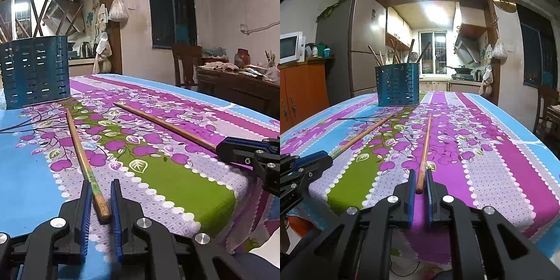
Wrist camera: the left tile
Given 40cm, is the cluttered side table seen at (257, 82) nearer the camera than that? Yes or no? no
Please tell me whether pixel (12, 71) or pixel (83, 159) is farther from the camera. Pixel (12, 71) is deeper.
Seen from the camera, which is farther off, pixel (79, 38) or pixel (6, 232)? It's pixel (79, 38).
Estimate the camera's range to pixel (110, 48). Roughly is fine. About 155cm.
I want the one farther from the camera, pixel (171, 169) or pixel (82, 31). Pixel (82, 31) is the more distant one.
Give the 3D distance separating the cluttered side table seen at (257, 82) and pixel (83, 159). Roughly is fine. They're about 95cm apart.
